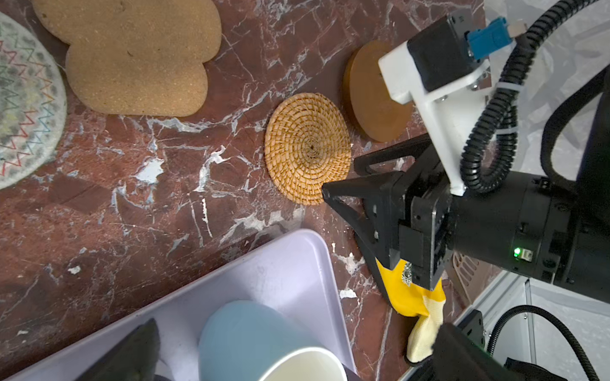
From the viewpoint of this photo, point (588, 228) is 5.7 inches away.
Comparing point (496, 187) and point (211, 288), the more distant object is point (211, 288).
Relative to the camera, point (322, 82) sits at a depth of 11.8 inches.
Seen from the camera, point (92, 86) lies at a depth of 7.2 inches.
